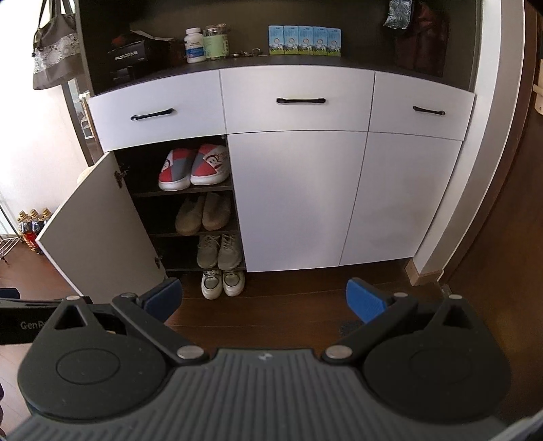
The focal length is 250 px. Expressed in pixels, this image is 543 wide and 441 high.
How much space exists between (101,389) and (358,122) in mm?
692

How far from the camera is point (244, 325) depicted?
976 millimetres

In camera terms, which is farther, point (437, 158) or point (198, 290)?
point (198, 290)

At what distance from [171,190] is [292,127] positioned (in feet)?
1.297

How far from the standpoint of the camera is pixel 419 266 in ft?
3.208

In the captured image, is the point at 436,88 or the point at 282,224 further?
the point at 282,224

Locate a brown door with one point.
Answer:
[509, 203]

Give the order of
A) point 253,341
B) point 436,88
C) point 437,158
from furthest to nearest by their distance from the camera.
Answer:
point 253,341 → point 437,158 → point 436,88

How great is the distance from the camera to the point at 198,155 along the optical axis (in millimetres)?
763

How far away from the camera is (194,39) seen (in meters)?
0.632

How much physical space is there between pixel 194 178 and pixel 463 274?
113.4 centimetres

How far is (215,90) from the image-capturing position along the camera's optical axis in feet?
1.749

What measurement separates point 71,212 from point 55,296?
3.422ft

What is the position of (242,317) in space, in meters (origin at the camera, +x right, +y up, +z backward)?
(-0.093, -0.401, -1.002)

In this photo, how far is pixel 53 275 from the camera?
113.2 cm

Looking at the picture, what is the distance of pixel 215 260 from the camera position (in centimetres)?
100.8

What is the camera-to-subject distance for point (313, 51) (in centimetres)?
69.4

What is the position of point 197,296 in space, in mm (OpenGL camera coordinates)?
(-301, -337, -1075)
